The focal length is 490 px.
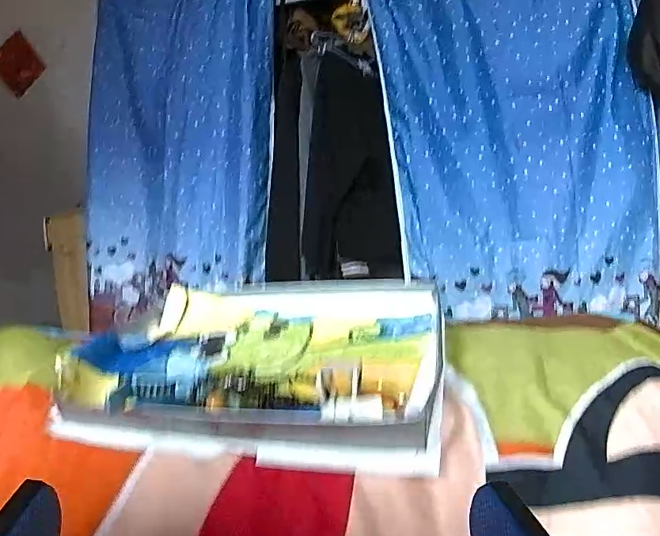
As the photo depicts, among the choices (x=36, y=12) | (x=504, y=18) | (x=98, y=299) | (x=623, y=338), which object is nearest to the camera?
(x=623, y=338)

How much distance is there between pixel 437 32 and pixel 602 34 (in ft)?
1.360

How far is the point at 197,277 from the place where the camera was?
4.438ft

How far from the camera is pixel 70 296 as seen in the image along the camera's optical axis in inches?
69.19

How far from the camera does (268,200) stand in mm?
1276

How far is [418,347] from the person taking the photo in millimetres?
468

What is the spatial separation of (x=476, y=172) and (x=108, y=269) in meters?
1.118

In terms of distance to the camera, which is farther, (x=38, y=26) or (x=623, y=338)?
(x=38, y=26)

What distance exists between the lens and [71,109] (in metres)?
2.638

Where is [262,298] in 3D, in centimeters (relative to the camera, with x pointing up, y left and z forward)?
(-3.7, 8.2, 59.0)

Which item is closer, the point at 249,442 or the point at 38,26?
the point at 249,442

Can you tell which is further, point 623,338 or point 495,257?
point 495,257

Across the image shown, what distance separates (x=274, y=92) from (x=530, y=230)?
2.414 ft

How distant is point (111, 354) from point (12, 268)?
7.438ft

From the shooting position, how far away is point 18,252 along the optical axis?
7.463 ft

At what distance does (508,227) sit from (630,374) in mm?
781

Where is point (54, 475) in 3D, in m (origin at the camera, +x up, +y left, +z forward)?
(-0.179, 0.242, 0.350)

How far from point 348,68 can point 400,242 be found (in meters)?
0.489

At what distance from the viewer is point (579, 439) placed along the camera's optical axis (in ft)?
1.095

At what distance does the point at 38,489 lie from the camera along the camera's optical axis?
8.3 cm

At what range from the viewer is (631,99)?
37.35 inches

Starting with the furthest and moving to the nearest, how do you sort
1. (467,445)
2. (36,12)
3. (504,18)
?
1. (36,12)
2. (504,18)
3. (467,445)

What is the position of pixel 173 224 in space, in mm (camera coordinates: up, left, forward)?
(134, 447, 1358)
